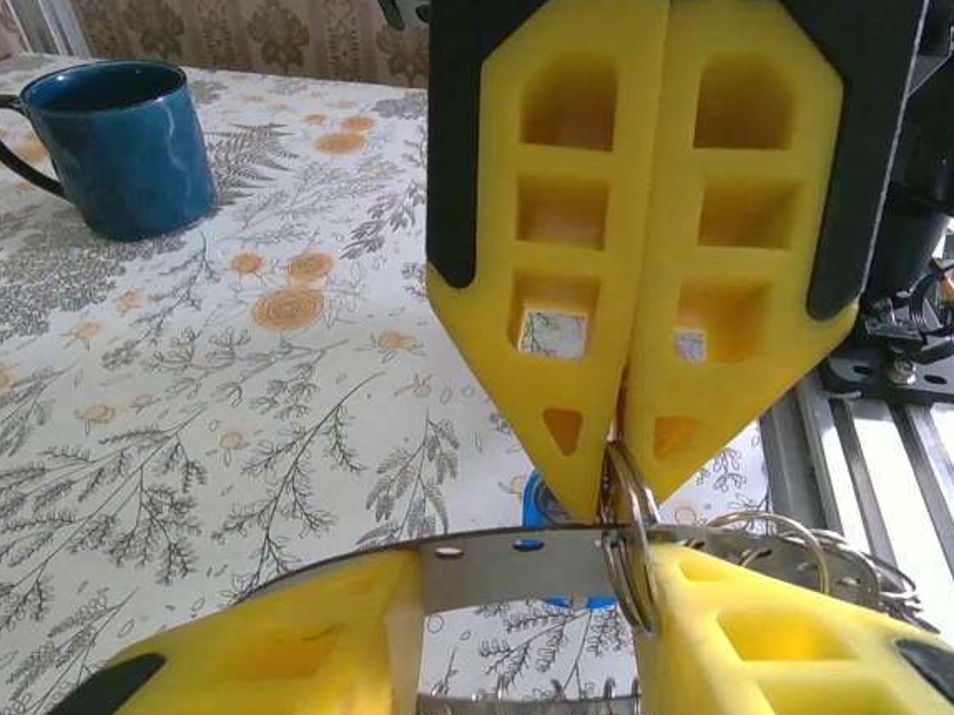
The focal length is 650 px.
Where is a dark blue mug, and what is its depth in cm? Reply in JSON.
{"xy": [118, 130], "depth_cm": 35.8}
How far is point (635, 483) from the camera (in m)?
0.08
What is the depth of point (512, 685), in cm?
21.6
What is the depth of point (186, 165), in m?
0.40
